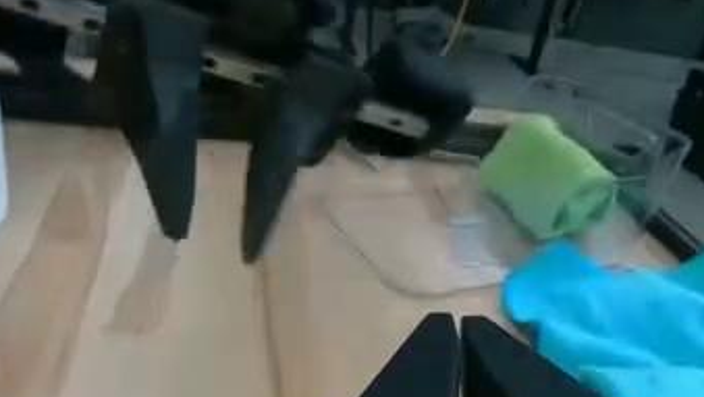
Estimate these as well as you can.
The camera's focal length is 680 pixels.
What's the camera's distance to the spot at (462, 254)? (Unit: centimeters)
50.2 cm from the camera.
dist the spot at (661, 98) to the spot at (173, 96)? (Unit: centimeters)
That's roughly 434.1 cm.
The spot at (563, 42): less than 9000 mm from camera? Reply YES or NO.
YES
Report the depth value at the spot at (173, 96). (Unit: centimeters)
It's about 22.5 cm away.
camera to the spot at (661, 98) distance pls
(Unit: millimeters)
Roughly 4051 mm.
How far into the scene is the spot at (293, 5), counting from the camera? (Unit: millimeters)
The camera is 259 mm from the spot at (293, 5).
